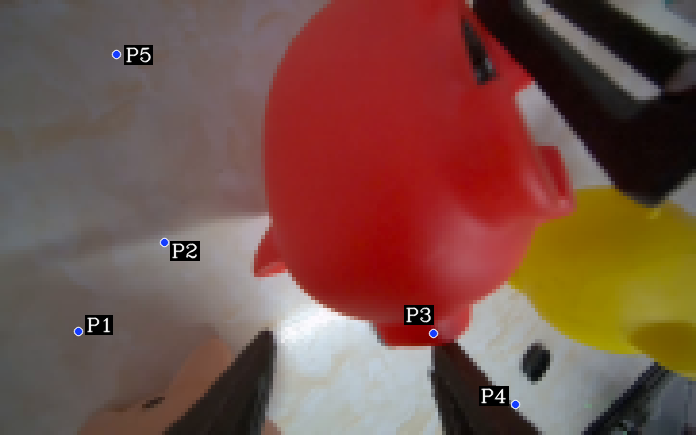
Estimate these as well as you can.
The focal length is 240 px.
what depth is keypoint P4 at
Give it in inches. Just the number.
10.9
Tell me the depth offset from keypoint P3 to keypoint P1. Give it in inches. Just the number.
1.8
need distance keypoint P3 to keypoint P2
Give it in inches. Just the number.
5.2
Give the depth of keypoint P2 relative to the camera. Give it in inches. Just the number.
4.9
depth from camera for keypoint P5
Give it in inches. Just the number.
4.2
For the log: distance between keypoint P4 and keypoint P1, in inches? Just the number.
15.2
